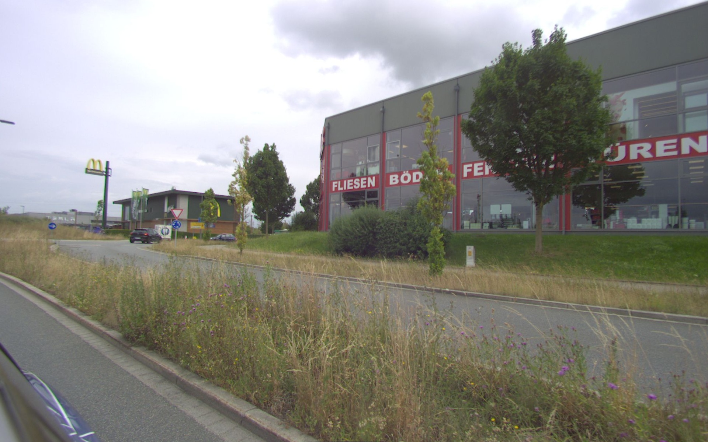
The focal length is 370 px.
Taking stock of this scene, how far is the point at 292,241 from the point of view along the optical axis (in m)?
27.4

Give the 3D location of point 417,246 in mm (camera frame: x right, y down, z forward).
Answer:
(3357, 1265, 17905)

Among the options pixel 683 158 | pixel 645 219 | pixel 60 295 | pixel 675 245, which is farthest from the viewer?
pixel 645 219

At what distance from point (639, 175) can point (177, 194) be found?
229ft

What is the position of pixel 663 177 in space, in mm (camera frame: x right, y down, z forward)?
(15367, -1996, 17916)

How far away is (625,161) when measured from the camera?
1899 centimetres

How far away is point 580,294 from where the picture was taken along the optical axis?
8.06m

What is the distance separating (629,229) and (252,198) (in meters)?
19.2

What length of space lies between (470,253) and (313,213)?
3311 centimetres

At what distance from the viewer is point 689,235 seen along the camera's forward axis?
627 inches

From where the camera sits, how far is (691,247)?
46.0 feet

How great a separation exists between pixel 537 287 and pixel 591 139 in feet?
25.0

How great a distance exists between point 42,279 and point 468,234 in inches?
808

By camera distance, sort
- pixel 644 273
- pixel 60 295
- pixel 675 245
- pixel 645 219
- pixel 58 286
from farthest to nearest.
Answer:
1. pixel 645 219
2. pixel 675 245
3. pixel 644 273
4. pixel 58 286
5. pixel 60 295

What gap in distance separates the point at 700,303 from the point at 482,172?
56.0ft

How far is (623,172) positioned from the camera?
2171 centimetres

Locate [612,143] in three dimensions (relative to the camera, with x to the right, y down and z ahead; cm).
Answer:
(1103, -309, 1535)

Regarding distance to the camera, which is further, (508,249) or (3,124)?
(3,124)

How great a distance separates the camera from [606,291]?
302 inches

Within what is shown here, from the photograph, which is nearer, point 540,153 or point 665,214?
point 540,153

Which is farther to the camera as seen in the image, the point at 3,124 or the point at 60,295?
the point at 3,124

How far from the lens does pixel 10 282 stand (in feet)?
30.4

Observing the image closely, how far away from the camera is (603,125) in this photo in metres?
16.2
